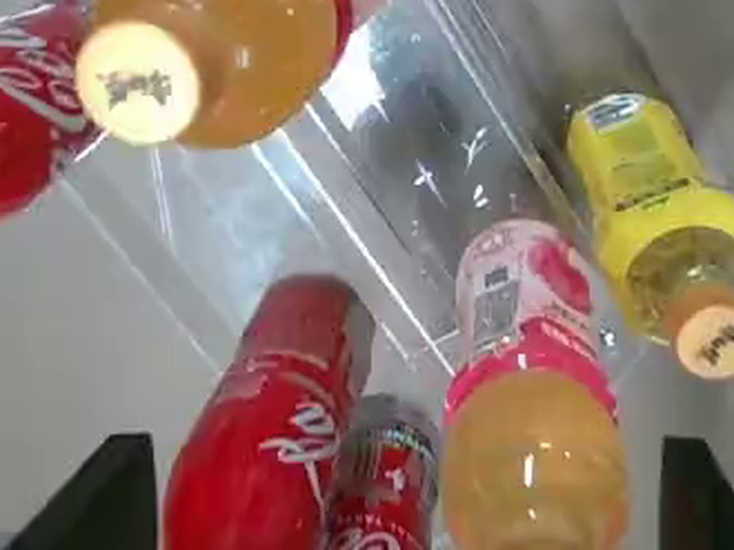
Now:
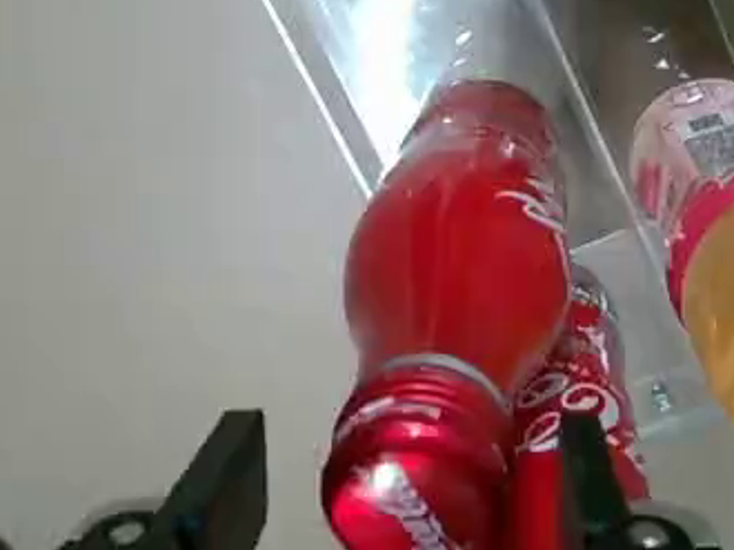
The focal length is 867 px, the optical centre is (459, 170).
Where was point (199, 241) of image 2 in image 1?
[134, 356]
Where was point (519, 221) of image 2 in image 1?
[274, 468]
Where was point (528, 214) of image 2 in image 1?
[282, 459]
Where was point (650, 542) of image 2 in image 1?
on the gripper
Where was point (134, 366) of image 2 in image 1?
hidden
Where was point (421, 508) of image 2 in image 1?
out of view
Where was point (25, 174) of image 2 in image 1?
out of view
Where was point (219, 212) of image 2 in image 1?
[147, 331]
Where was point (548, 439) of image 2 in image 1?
out of view
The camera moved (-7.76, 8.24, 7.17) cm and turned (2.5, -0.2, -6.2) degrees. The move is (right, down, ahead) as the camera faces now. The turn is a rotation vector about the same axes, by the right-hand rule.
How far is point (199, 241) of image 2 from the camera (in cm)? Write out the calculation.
Match in image 1: (134, 356)
Lens distortion: small
Corrected for the turn = (134, 356) rotated by (-2.5, 0.2, 6.2) degrees = (114, 359)
Shift in y = 359 - 241 = 118 px
Pixels from centre = 359 - 170 = 189 px
Depth = (focal length * move down - pixels from centre * move ahead) / shift = (867 * 8.24 - 189 * 7.17) / 118 = (7144.08 - 1355.13) / 118 = 5788.95 / 118 = 49.1 cm
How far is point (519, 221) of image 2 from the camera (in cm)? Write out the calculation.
Match in image 1: (274, 468)
Lens distortion: small
Corrected for the turn = (274, 468) rotated by (-2.5, 0.2, 6.2) degrees = (241, 489)
Shift in x = 241 - 519 = -278 px
Pixels from centre = 241 - 459 = -218 px
Depth = (focal length * move right - pixels from centre * move ahead) / shift = (867 * (-7.76) - (-218) * 7.17) / (-278) = (-6727.92 - (-1563.06)) / (-278) = -5164.86 / (-278) = 18.6 cm
